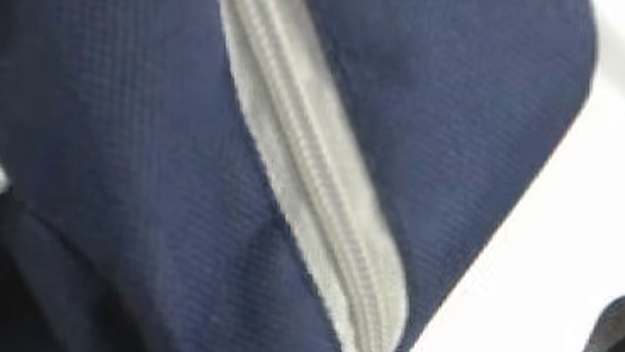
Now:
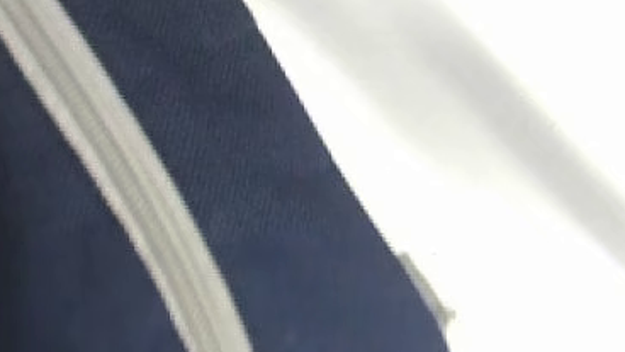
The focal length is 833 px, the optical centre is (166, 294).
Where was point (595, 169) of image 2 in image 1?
[613, 8]
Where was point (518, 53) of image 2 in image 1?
out of view
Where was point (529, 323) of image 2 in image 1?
[546, 180]
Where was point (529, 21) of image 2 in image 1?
out of view
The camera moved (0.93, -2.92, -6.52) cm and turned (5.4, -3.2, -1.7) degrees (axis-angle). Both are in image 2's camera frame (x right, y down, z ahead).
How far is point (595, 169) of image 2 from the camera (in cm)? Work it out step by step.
Same point in image 1: (613, 8)
Lens distortion: small
With the camera's turn undone = (613, 8) rotated by (-5.4, 3.2, 1.7) degrees = (669, 100)
Shift in x = 669 − 595 = 74 px
Pixels from centre = 669 − 166 = 503 px
Depth = (focal length × move right − pixels from centre × move ahead) ÷ shift = (833 × 0.93 − 503 × (-6.52)) ÷ 74 = (774.69 − (-3279.56)) ÷ 74 = 4054.25 ÷ 74 = 54.8 cm
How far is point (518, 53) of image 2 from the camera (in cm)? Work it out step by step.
Same point in image 1: out of view, so can't triangulate
Estimated depth ≈ 54.2 cm
